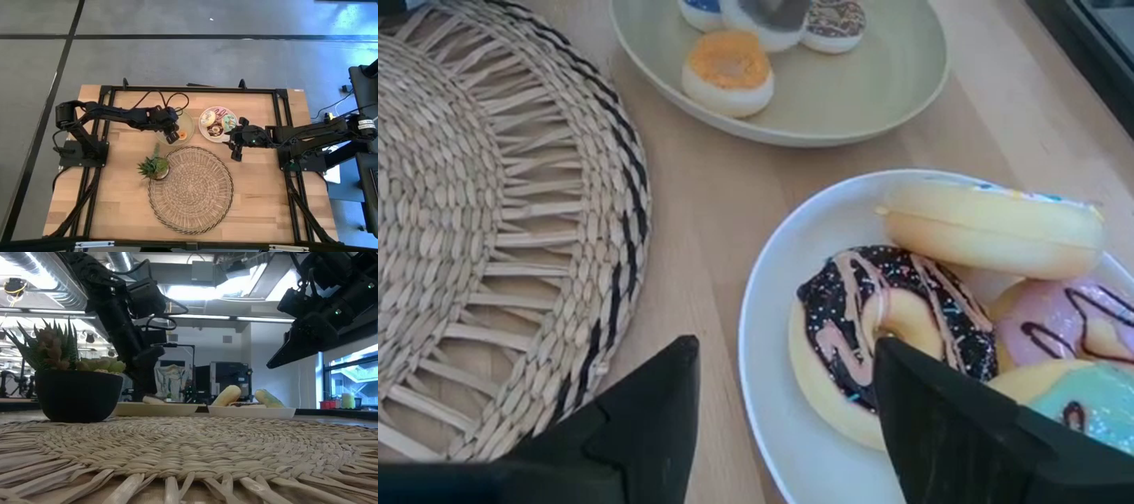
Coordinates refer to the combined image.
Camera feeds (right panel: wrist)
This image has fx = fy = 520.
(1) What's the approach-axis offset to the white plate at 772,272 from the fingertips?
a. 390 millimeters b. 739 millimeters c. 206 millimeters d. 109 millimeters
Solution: d
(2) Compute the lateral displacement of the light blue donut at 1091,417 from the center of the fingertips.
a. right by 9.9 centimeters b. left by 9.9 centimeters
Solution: a
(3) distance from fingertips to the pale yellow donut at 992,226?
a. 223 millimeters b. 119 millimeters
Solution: b
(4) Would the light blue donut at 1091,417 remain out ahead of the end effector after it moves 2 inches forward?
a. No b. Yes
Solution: a
